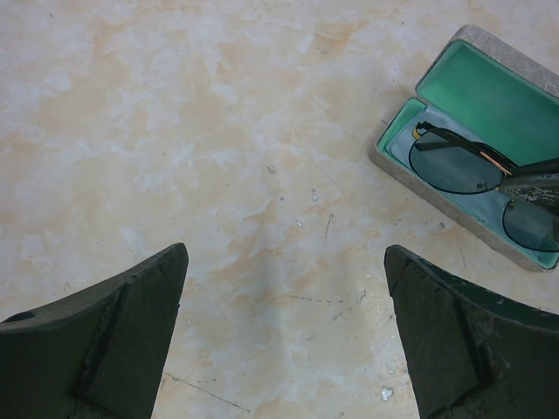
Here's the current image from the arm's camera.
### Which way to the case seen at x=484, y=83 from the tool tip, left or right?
Looks like right.

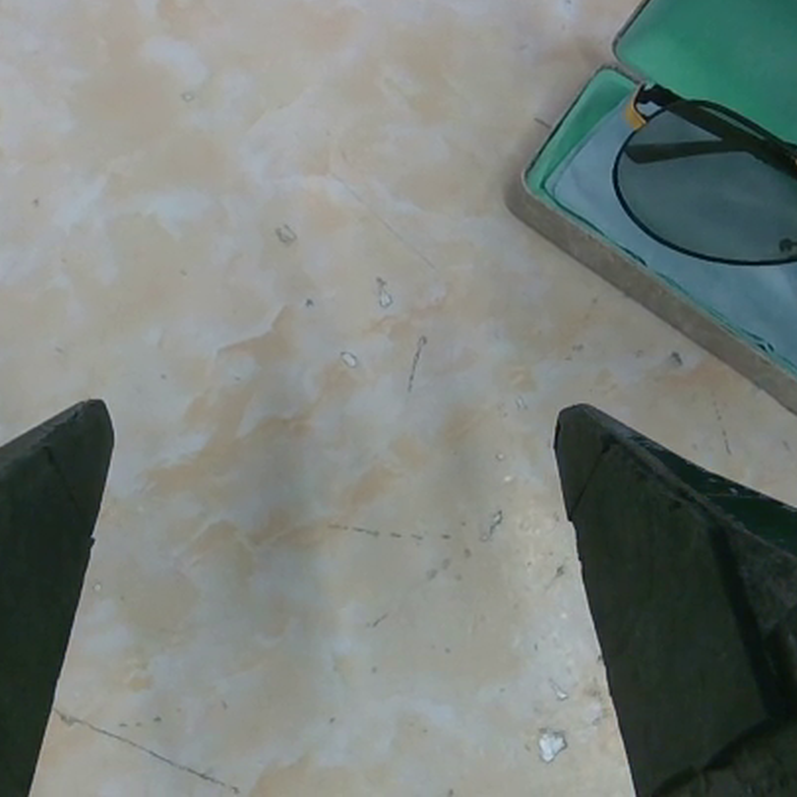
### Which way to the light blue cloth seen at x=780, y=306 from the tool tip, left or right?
Looks like right.

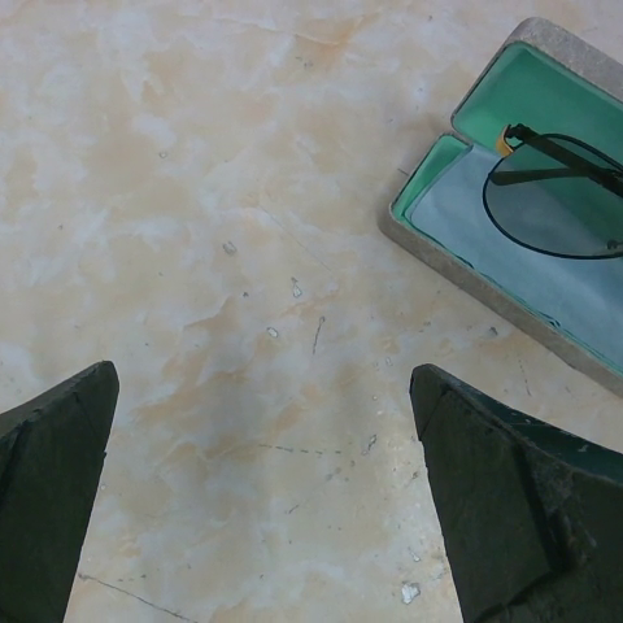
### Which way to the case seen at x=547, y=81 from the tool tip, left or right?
Looks like right.

